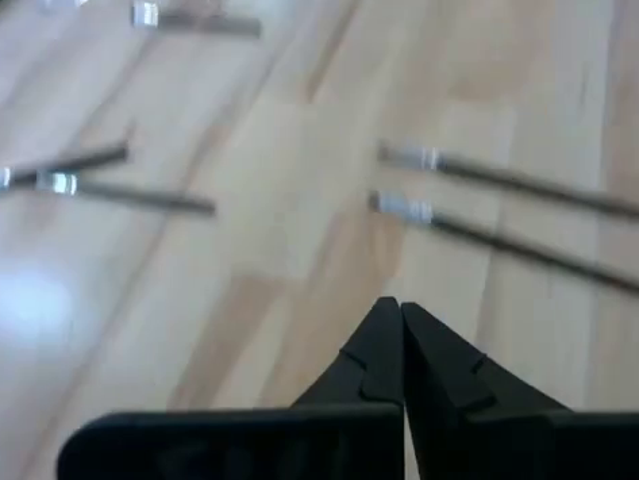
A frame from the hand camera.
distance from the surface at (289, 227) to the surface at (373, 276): 6 centimetres
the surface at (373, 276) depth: 22 centimetres
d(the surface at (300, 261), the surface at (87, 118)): 23 centimetres
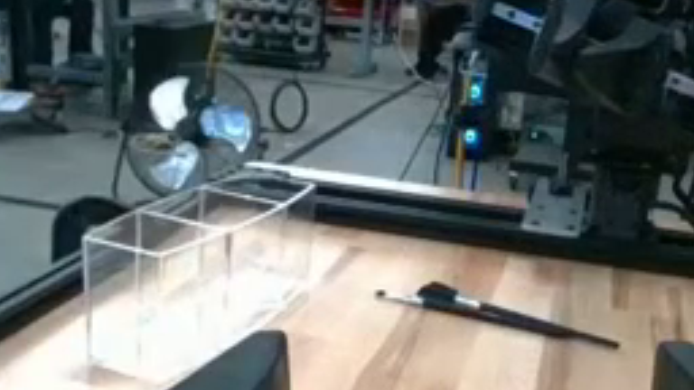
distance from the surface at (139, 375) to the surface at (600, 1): 34 centimetres
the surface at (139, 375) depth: 41 centimetres
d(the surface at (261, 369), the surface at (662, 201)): 60 centimetres
